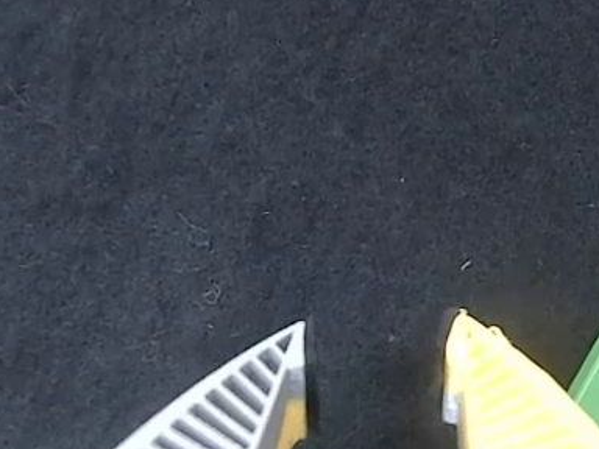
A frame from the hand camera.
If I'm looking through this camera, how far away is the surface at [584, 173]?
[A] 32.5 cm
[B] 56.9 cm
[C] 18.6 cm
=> C
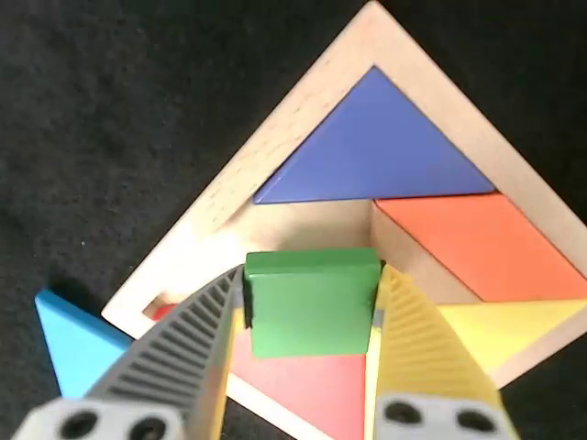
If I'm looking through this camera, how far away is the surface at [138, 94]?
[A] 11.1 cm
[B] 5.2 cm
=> A
